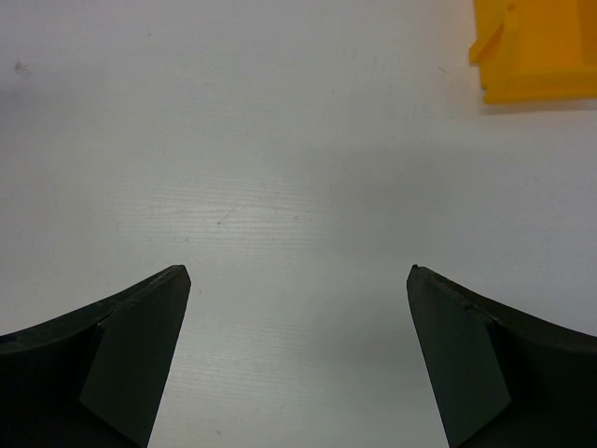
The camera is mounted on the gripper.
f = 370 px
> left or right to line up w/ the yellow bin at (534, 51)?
Right.
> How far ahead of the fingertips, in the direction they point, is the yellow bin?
27.6 cm.
